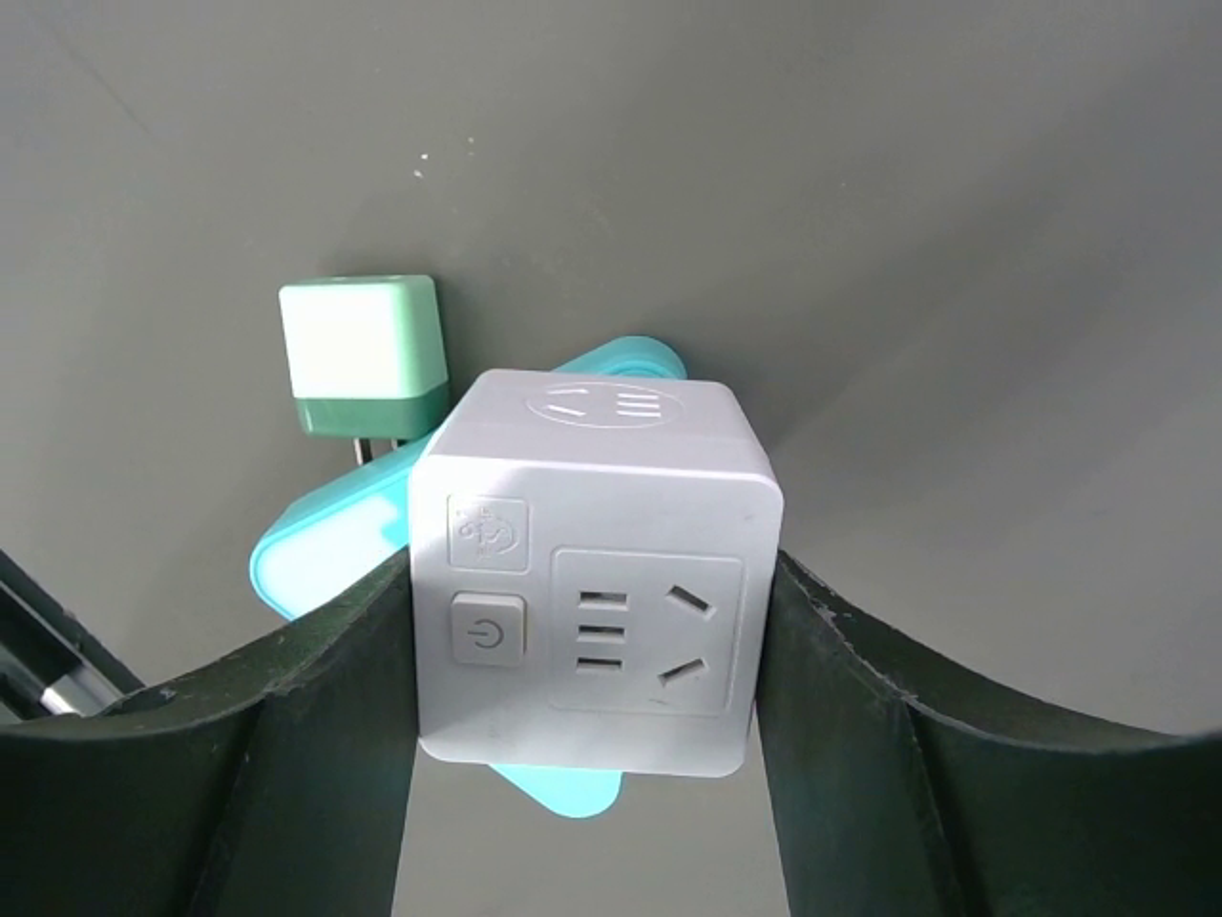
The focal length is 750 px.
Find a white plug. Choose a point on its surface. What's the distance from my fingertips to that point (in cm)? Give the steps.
Where the fingertips would meet: at (592, 566), depth: about 14.9 cm
White plug: at (596, 516), depth: about 11.5 cm
Forward = object depth - fingertip depth = 11.5 - 14.9 = -3.4 cm
Right of the fingertips: about 0.2 cm
Down from the fingertips: about -1.2 cm
Straight-line distance = sqrt(forward^2 + right^2 + down^2) = sqrt((-3.4)^2 + 0.2^2 + (-1.2)^2) = 3.6 cm
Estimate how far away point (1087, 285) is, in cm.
19.1
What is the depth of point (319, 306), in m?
0.210
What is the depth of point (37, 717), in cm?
31.9
